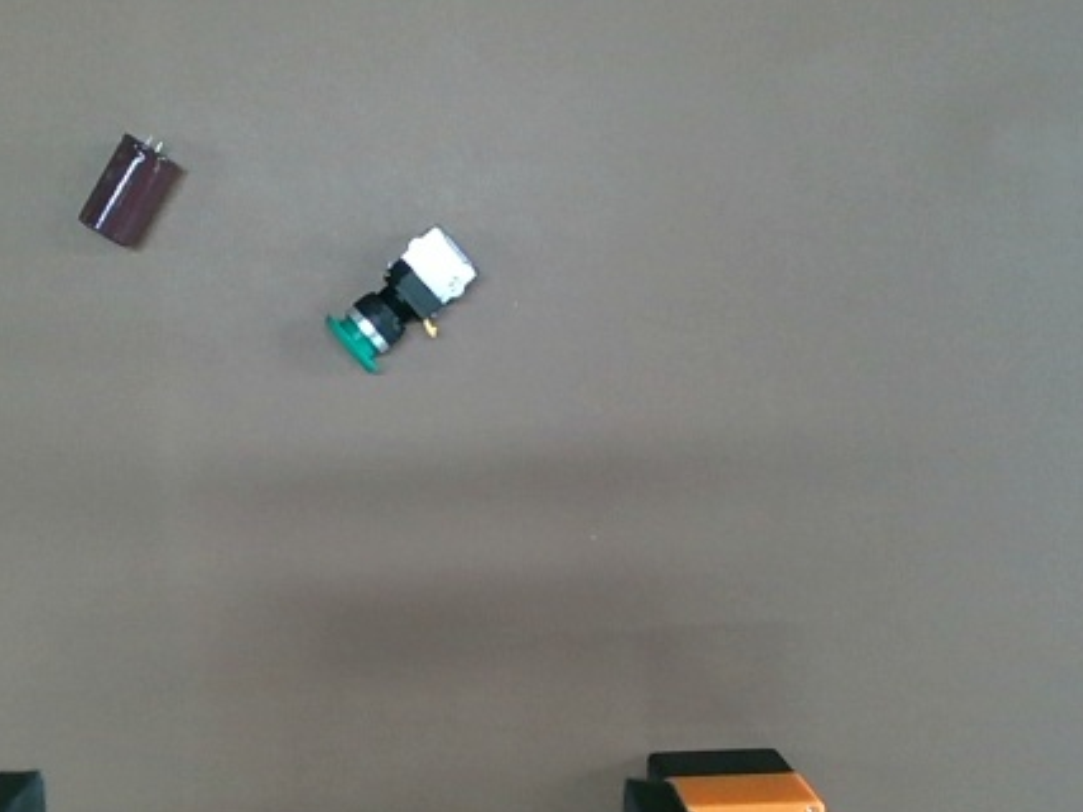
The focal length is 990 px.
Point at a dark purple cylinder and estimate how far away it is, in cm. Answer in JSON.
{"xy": [138, 178], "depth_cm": 49.6}
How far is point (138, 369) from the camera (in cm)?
53.2
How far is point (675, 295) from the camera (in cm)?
52.4
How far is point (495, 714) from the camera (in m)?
0.559
